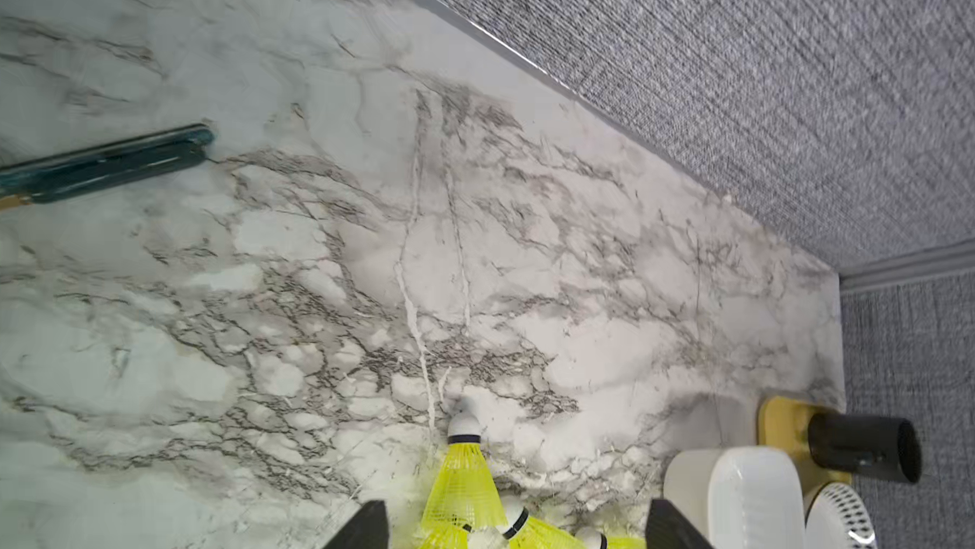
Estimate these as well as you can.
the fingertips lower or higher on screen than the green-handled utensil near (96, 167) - Lower
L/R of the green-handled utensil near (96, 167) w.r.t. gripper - Left
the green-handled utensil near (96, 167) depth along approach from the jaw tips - 0.161 m
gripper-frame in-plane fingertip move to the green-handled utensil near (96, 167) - Left 0.241 m, then up 0.064 m
